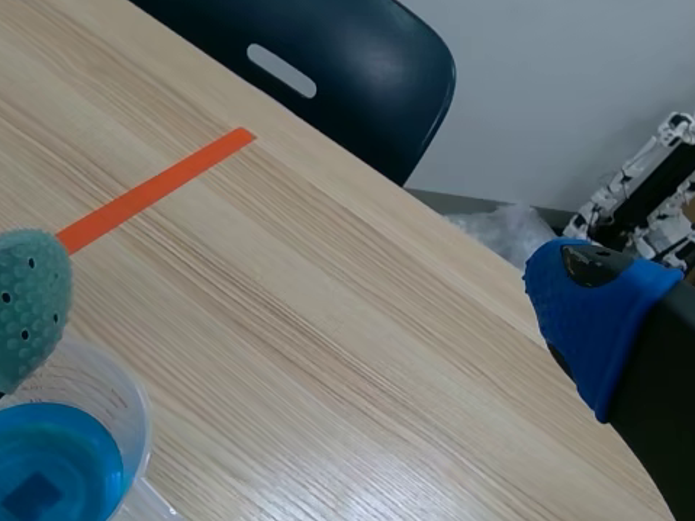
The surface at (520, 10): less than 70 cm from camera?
No.
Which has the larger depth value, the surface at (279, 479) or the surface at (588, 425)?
The surface at (588, 425).
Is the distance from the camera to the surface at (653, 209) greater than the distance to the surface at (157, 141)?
Yes.
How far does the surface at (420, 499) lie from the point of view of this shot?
35.7 cm.
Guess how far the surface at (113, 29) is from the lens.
54.4 cm.
